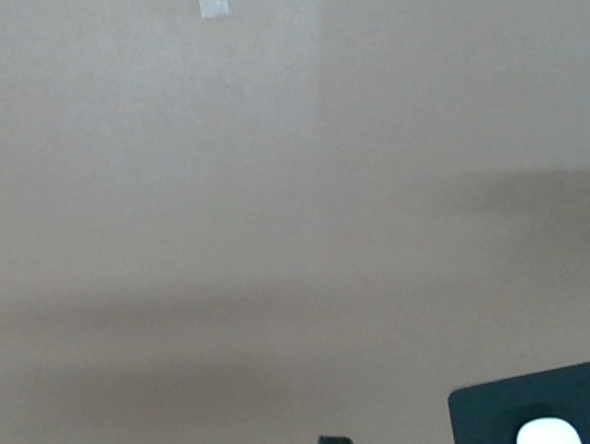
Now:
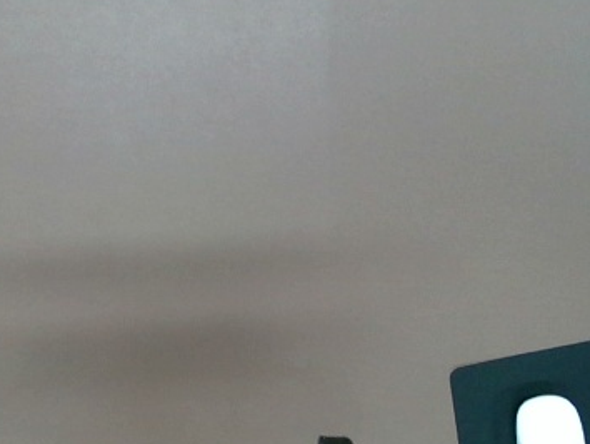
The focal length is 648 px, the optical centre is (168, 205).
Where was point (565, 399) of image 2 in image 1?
[565, 422]
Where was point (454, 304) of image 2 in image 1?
[450, 325]
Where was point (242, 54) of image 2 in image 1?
[235, 78]
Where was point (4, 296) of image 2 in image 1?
[0, 318]
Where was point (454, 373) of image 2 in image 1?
[452, 395]
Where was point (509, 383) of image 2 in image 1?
[508, 405]
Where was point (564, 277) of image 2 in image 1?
[559, 298]
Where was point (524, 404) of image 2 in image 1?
[523, 427]
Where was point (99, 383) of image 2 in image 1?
[94, 405]
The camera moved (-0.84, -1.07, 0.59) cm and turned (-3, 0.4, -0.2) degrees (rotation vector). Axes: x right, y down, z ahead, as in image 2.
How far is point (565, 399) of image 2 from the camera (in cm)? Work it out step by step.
In image 1: (565, 422)
Lens distortion: small
Corrected for the turn = (565, 422) rotated by (3, -0.4, 0.2) degrees = (552, 385)
Disparity in y = 385 - 399 = -14 px
Pixels from centre = 385 - 205 = 180 px
Depth = (focal length * move down - pixels from centre * move ahead) / disparity = (648 * (-1.07) - 180 * 0.59) / (-14) = (-693.36 - 106.2) / (-14) = -799.56 / (-14) = 57.1 cm
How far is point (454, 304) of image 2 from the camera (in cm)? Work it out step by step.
In image 1: (450, 325)
Lens distortion: small
Corrected for the turn = (450, 325) rotated by (3, -0.4, 0.2) degrees = (442, 291)
Disparity in y = 291 - 304 = -13 px
Pixels from centre = 291 - 205 = 86 px
Depth = (focal length * move down - pixels from centre * move ahead) / disparity = (648 * (-1.07) - 86 * 0.59) / (-13) = (-693.36 - 50.74) / (-13) = -744.1 / (-13) = 57.2 cm
